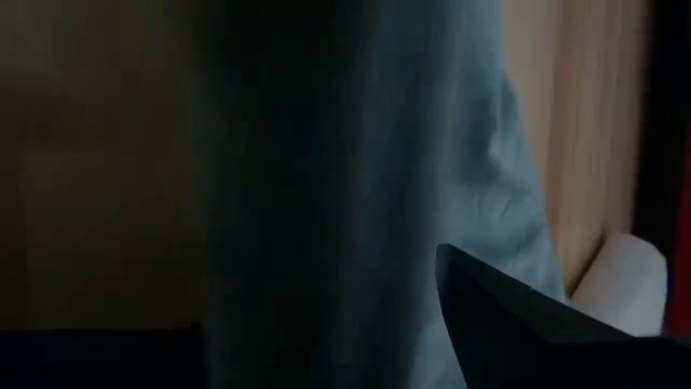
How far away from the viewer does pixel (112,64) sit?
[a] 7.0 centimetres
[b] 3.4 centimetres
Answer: a
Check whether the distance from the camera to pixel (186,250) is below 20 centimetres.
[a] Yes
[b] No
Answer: a
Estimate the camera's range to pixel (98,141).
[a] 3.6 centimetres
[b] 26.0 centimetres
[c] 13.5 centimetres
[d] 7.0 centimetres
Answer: d
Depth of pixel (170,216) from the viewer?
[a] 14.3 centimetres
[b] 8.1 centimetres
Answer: b
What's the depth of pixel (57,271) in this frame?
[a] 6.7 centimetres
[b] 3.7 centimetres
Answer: a
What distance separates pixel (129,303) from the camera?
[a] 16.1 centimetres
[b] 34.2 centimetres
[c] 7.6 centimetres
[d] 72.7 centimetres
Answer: c
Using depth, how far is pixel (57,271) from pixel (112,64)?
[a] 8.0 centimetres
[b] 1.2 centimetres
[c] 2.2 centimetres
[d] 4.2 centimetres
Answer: d
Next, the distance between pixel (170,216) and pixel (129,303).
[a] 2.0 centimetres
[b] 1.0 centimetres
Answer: a
